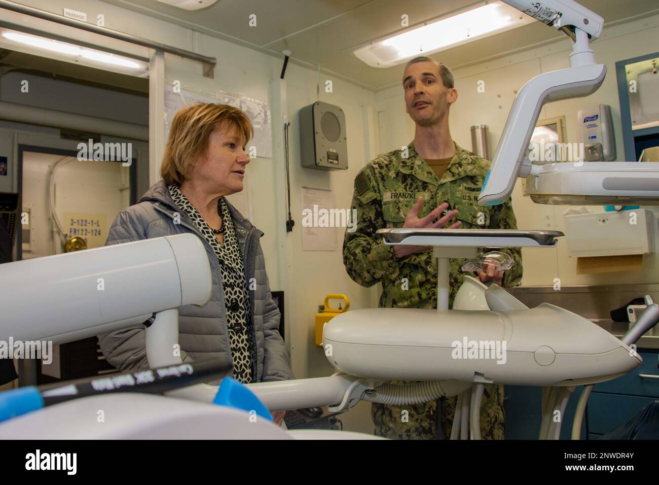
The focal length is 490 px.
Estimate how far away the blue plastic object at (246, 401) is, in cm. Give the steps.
Endpoints: (213, 399), (273, 418)
Actual size ≈ 4.1 cm
Size in pixels = √((273 - 213)² + (418 - 399)²) = 63 px
Depth = focal length · actual size / size in pixels = 490 · 4.1 / 63 = 31.9 cm
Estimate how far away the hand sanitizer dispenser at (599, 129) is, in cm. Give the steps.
Endpoints: (594, 106), (602, 161)
Actual size ≈ 31.5 cm
Size in pixels = √((602 - 594)² + (161 - 106)²) = 56 px
Depth = focal length · actual size / size in pixels = 490 · 31.5 / 56 = 275.6 cm
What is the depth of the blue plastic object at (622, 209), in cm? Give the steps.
Endpoints: (603, 208), (639, 208)
Actual size ≈ 18.6 cm
Size in pixels = 639 - 603 = 36 px
Depth = focal length · actual size / size in pixels = 490 · 18.6 / 36 = 253.2 cm
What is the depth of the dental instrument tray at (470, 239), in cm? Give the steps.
Endpoints: (377, 234), (564, 235)
Actual size ≈ 27.4 cm
Size in pixels = √((564 - 377)² + (235 - 234)²) = 187 px
Depth = focal length · actual size / size in pixels = 490 · 27.4 / 187 = 71.8 cm
